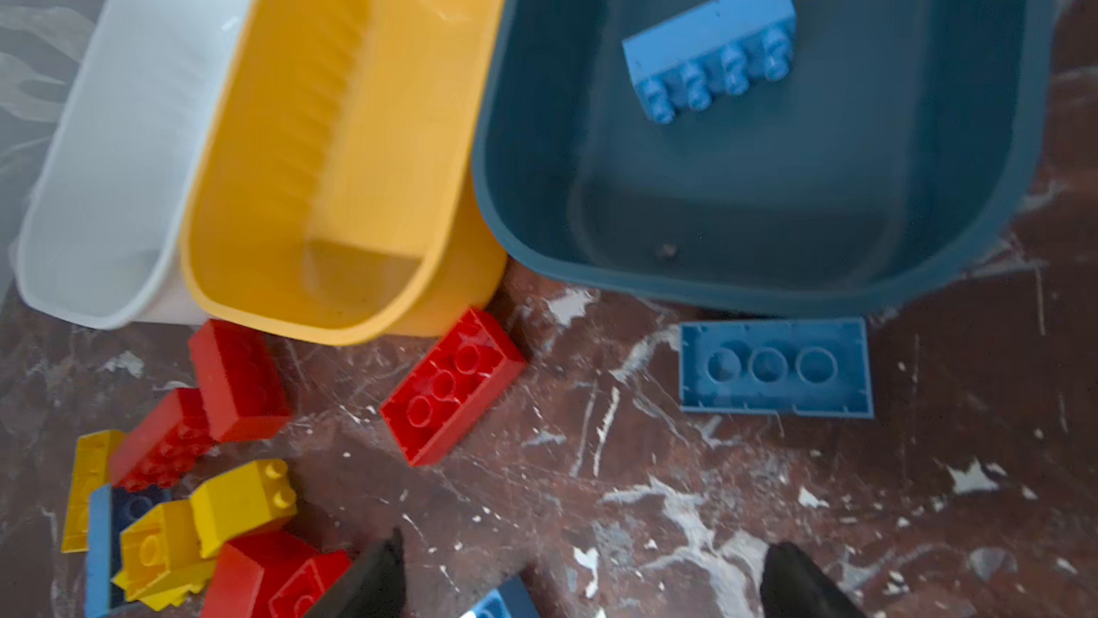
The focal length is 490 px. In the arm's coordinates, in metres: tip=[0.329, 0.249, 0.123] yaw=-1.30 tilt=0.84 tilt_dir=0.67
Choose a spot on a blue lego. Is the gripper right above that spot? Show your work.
Blue lego: at (774, 365)
Spot straight below the gripper: (679, 501)
Gap right in the image ≈ 0.040 m
Gap up in the image ≈ 0.046 m
Image right, in the arm's axes = (cos(yaw), sin(yaw)) = (cos(-1.30), sin(-1.30)) = (0.267, -0.964)
Image up, in the arm's axes = (-sin(yaw), cos(yaw)) = (0.964, 0.267)
Move = gap right · image right + gap up · image up = 0.040 · (0.267, -0.964) + 0.046 · (0.964, 0.267) = (0.055, -0.026) m
Target = tip + move = (0.329, 0.249) + (0.055, -0.026) = (0.384, 0.223) m
Distance to move = √(0.055² + (-0.026)²) = 0.061 m
Lined up (within 0.02 m)? 0.061 ≥ 0.02, so no
